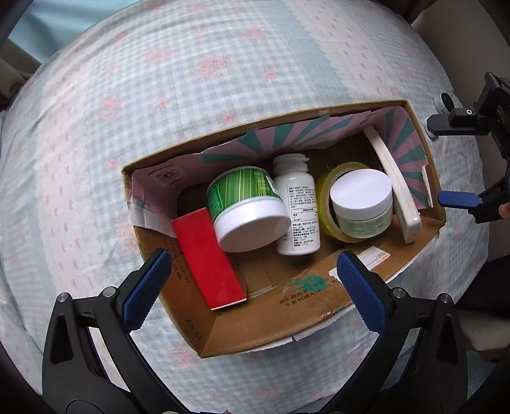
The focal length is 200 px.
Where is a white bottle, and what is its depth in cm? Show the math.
Pixel: (295, 184)
Edge pixels: (294, 153), (298, 254)
Size in the image = sqrt((298 - 294)**2 + (254 - 153)**2) = 101 px
Real size ~ 10.3 cm
Depth = focal length * real size / size in the image = 200 * 10.3 / 101 = 20.4 cm
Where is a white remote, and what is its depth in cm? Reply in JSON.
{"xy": [406, 210], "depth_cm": 15.7}
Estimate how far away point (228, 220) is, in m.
0.160
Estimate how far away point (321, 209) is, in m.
0.202
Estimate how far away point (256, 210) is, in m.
0.157
